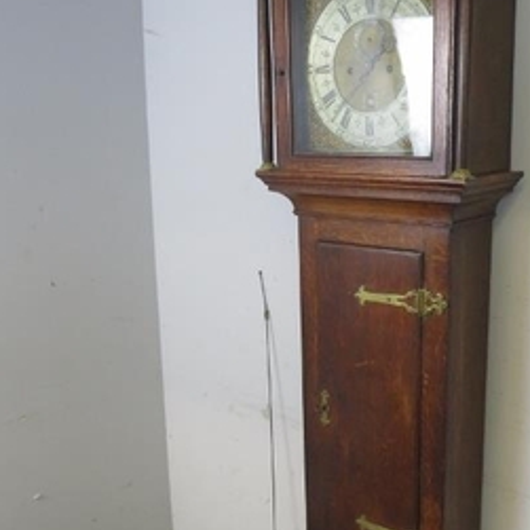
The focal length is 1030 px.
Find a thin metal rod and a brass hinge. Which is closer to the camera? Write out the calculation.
Thin metal rod: pixel (271, 474), depth ≈ 242.9 cm
Brass hinge: pixel (406, 300), depth ≈ 182.8 cm
Depths: 182.8 < 242.9
Closer: brass hinge
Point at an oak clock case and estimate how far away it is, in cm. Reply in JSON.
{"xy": [364, 60], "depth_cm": 175.9}
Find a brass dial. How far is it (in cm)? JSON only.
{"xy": [370, 64], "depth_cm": 175.4}
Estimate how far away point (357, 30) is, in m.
1.753
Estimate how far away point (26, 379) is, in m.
2.269
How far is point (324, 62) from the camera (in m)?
1.799
